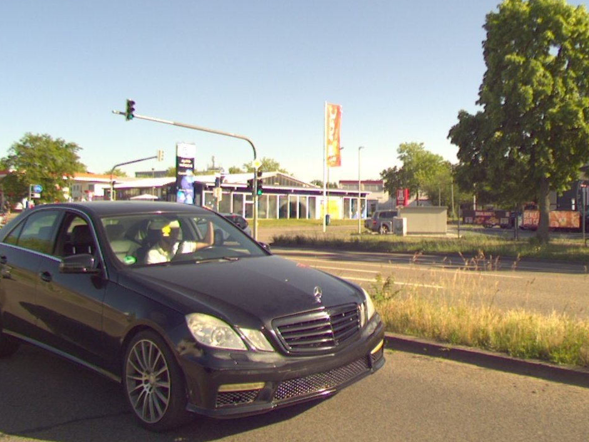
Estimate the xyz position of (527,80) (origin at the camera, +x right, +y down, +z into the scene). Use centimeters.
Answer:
(959, -560, 2473)

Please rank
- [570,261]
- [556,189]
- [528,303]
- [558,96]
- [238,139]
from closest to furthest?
[528,303] → [570,261] → [558,96] → [556,189] → [238,139]

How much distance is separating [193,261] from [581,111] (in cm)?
2119

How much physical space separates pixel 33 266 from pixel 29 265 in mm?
413

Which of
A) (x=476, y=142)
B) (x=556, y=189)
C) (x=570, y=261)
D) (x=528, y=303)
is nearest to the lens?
(x=528, y=303)

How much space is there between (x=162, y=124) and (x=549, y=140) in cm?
1689

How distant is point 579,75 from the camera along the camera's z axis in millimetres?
24693

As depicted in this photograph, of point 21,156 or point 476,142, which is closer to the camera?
point 476,142

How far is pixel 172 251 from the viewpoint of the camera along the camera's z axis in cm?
600

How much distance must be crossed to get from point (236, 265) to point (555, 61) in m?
24.6

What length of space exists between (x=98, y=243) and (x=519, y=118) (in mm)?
22135

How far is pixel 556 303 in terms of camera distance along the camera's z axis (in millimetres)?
9616

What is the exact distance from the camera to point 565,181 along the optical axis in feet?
87.4

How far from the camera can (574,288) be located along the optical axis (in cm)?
1192

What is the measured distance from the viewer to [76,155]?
65.4m

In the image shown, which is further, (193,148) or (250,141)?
(193,148)

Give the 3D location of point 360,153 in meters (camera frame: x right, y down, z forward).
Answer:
(4.80, -4.82, 44.82)

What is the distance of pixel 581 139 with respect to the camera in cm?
2506

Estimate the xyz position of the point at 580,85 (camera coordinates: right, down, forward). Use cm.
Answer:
(1184, -545, 2480)

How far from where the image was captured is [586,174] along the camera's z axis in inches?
924

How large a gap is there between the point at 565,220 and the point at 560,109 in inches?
326

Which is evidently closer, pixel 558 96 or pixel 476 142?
pixel 558 96

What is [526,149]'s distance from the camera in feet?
95.3
